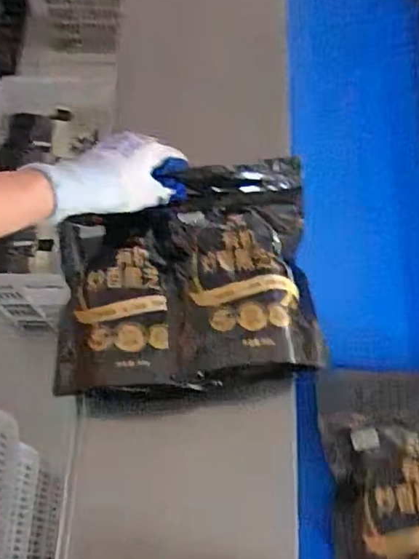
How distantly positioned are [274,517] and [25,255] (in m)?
0.873

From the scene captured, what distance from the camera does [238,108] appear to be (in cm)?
212.4

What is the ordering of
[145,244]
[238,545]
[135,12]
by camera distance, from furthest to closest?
[135,12] > [238,545] > [145,244]

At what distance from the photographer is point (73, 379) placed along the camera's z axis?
1.667ft

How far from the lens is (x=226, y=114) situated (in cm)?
212.9

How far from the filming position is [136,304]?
0.542 metres

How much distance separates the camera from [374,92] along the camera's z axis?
3.497 ft

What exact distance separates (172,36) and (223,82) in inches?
9.80

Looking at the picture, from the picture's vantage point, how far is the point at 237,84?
2053mm

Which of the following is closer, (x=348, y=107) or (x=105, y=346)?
(x=105, y=346)

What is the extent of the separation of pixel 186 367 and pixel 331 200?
0.755 meters

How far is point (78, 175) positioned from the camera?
525 millimetres

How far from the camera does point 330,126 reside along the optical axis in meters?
1.139

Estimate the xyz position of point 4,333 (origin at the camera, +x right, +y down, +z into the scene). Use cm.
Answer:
(-55.1, 15.7, 151.3)

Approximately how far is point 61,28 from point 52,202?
5.009 ft

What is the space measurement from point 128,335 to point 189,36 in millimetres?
1577

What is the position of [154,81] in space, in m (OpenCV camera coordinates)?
(-0.176, -0.650, 2.006)

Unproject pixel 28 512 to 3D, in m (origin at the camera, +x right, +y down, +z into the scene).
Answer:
(-0.377, 0.483, 1.084)

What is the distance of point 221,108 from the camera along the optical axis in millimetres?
2085

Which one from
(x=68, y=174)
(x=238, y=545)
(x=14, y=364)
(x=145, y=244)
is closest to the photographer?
(x=68, y=174)

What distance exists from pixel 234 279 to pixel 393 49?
68.0 centimetres

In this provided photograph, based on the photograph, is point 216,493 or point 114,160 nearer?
point 114,160

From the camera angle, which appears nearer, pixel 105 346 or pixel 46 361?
pixel 105 346
